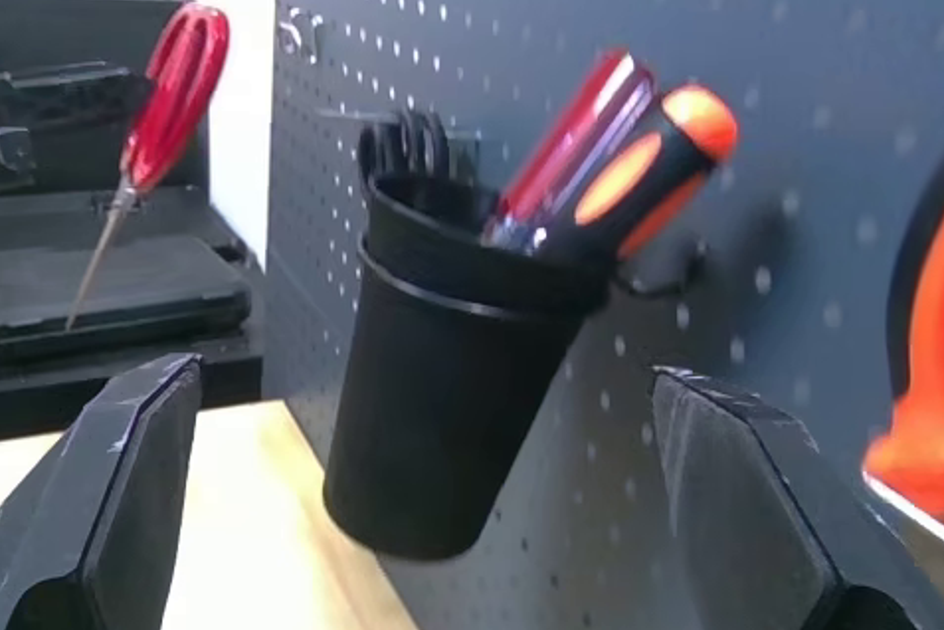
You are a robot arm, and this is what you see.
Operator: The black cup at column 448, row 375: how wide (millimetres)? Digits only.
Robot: 61
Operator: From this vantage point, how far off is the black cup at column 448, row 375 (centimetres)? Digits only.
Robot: 23.7
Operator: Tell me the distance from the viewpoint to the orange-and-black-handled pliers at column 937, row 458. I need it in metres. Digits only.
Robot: 0.166
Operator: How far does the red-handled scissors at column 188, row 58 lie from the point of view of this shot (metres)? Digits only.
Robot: 0.351
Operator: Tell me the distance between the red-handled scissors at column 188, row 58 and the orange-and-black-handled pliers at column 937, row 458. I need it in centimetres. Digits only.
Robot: 31.3
